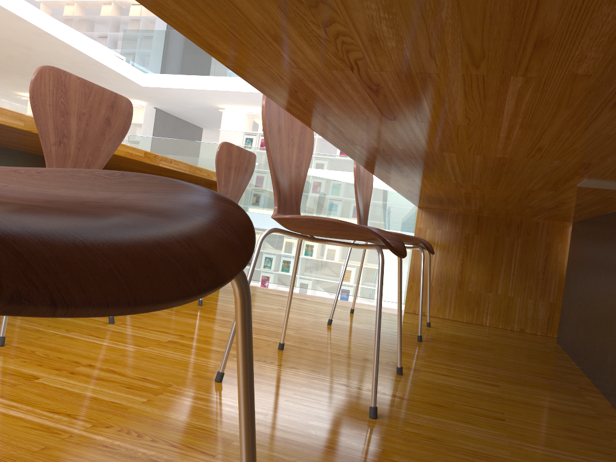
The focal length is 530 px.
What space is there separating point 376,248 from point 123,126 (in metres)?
0.90

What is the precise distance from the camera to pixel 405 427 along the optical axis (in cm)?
108

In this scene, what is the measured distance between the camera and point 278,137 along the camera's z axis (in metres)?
1.34

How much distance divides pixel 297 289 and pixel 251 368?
8.81 meters

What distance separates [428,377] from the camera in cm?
151

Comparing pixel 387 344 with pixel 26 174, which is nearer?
pixel 26 174

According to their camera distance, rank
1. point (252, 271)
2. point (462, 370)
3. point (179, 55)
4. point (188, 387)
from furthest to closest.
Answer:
point (179, 55) > point (462, 370) > point (252, 271) > point (188, 387)

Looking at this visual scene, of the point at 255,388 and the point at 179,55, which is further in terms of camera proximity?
the point at 179,55

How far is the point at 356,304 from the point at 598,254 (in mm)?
1315

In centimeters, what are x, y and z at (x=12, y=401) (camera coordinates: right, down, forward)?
(-53, 30, 95)

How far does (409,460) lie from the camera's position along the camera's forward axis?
0.92m

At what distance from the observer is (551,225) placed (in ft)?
8.60

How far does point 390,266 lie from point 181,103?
7.87 metres

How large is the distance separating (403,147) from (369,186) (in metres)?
1.42

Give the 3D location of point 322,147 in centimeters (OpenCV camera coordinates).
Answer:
(32, -178, 1140)

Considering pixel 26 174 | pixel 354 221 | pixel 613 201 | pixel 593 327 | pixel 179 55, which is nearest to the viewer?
pixel 26 174

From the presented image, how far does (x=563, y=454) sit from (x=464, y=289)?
1717mm

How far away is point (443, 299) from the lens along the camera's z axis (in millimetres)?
2764

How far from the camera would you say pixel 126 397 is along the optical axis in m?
1.05

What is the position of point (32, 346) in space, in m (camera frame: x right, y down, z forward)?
(-0.68, 0.28, 1.31)

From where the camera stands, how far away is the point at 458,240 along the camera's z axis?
9.02 feet

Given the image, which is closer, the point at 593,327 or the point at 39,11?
the point at 593,327

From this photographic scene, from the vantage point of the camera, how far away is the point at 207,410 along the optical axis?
1032mm
